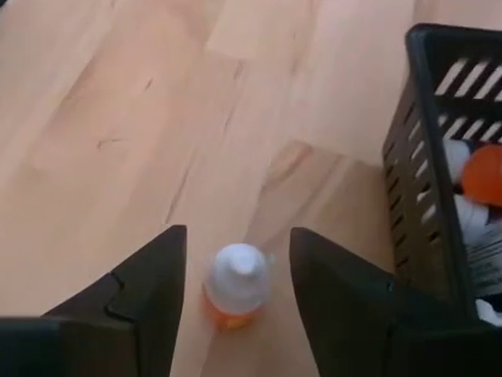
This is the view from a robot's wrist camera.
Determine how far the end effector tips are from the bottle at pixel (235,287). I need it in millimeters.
18 mm
